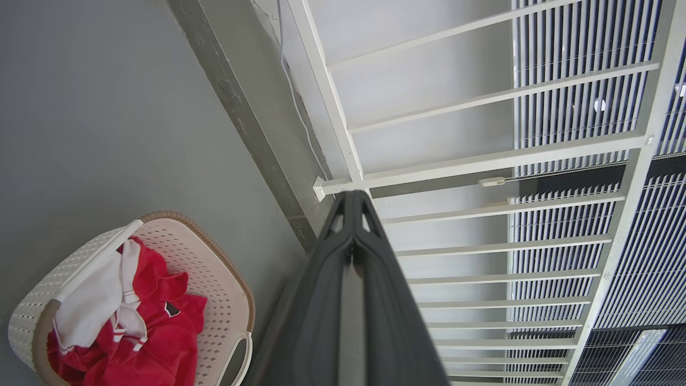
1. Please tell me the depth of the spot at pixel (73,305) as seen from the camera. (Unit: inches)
approx. 12 inches
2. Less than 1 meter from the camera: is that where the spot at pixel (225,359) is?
yes
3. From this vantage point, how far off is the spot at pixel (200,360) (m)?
approx. 0.44 meters
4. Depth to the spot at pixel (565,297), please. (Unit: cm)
approx. 107 centimeters
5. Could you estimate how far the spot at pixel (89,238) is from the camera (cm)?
approx. 37 centimeters
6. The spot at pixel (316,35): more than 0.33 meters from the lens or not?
yes
